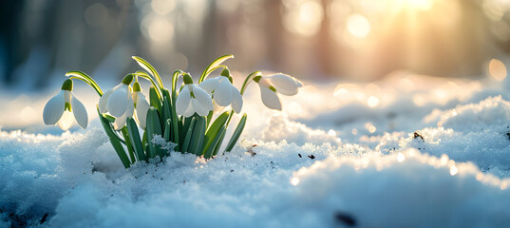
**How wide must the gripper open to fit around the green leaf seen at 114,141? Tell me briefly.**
Somewhere near 0.005 meters.

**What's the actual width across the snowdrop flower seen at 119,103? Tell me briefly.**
0.019 meters

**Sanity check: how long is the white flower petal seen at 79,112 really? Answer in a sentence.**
That's around 0.020 meters.

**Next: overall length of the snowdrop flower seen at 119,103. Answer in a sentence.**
My estimate is 0.030 meters.

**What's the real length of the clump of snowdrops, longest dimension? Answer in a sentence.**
It measures roughly 0.154 meters.

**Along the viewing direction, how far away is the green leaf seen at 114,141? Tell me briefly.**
Maybe 0.297 meters.

